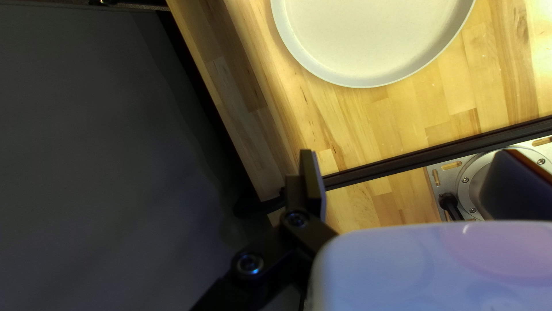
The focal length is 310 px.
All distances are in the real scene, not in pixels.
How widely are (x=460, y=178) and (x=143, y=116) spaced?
1.661 ft

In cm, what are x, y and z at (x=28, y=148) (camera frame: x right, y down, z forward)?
(-26.2, -1.3, 32.3)

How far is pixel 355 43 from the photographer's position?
1.376 ft

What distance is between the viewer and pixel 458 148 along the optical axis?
44.1cm

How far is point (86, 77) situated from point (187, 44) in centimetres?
14.8

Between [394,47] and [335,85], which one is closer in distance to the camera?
[394,47]

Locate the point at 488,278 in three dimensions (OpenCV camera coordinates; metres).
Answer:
(0.045, 0.025, 0.064)

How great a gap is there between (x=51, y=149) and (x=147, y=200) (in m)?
0.145

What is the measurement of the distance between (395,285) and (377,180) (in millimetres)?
454

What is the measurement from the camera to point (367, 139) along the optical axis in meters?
0.472

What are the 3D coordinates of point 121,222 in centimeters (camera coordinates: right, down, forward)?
(-20.3, 8.0, 40.0)

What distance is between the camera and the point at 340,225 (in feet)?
1.786

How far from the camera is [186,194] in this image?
0.536 m

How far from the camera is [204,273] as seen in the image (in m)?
0.518

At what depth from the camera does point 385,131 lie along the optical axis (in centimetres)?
46.2

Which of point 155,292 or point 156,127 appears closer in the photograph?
point 155,292

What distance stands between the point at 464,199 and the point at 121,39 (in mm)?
606

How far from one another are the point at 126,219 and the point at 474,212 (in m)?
0.516

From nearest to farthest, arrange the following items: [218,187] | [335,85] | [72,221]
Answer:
[72,221]
[335,85]
[218,187]

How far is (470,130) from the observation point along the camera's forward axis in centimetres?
43.7

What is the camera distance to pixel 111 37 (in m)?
0.481

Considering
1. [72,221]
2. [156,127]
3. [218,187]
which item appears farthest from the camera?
[218,187]

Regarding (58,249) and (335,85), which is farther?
(335,85)
